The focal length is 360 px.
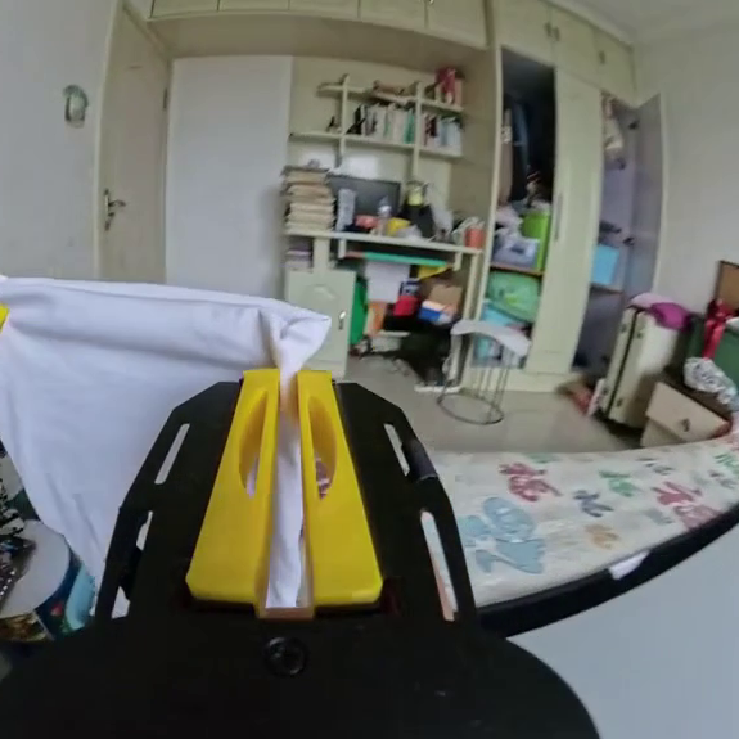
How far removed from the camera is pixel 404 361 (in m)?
3.484

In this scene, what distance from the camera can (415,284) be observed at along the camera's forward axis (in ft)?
10.836

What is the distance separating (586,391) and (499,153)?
2191 mm

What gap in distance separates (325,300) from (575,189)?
97.10 inches

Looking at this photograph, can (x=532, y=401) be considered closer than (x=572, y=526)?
No

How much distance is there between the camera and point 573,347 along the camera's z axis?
3.302 meters

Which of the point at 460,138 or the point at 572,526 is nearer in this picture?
the point at 572,526

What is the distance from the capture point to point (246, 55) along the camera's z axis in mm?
2516

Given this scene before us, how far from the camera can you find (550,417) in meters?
2.853

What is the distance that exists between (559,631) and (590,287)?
12.156 feet

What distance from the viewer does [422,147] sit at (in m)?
2.990

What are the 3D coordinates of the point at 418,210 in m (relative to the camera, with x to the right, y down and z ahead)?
(0.476, -1.401, 3.094)

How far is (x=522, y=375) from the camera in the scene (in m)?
3.304

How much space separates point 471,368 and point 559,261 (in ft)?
4.126

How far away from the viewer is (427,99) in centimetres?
288.6

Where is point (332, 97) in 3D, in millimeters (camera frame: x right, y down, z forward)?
(-219, -2550, 2867)

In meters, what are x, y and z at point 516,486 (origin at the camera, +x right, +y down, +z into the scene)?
(0.341, 0.257, 0.783)

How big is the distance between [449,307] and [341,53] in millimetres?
2553

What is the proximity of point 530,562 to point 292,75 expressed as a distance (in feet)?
12.691

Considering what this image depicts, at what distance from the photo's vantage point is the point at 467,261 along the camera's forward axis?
3.041 m

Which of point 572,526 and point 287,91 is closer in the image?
point 572,526
